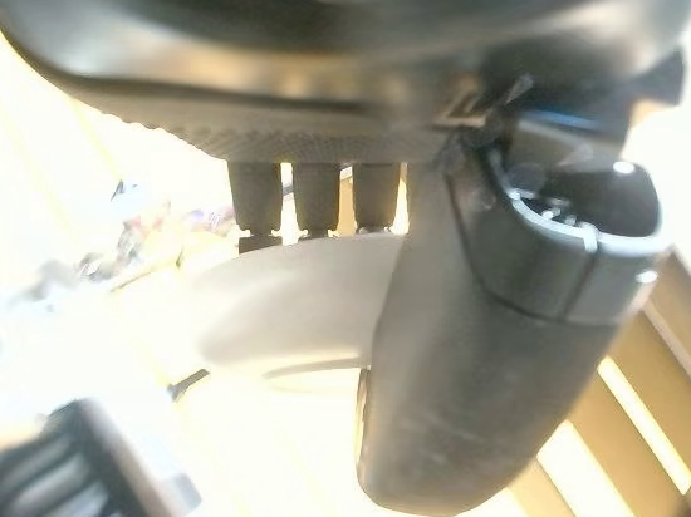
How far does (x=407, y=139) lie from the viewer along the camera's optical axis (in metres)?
0.07

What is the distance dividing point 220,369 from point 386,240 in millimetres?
56

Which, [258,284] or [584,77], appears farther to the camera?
[258,284]

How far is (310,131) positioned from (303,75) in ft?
0.04

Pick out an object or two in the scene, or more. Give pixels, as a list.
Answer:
- white plate [282,321]

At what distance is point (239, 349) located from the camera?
0.328 feet

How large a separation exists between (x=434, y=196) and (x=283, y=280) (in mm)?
48

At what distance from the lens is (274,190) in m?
0.12

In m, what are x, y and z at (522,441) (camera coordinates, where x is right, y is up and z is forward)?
(0.034, -0.035, 0.071)

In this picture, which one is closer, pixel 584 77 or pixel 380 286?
pixel 584 77

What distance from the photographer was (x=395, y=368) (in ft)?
0.25

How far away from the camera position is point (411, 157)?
7.3cm

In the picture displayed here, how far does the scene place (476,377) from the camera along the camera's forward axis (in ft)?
0.21

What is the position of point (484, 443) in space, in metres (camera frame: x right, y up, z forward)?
(0.027, -0.036, 0.072)

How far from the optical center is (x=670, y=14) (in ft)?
0.14

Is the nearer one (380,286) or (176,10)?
(176,10)

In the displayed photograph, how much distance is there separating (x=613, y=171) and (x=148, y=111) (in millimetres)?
74

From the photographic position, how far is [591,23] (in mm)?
45
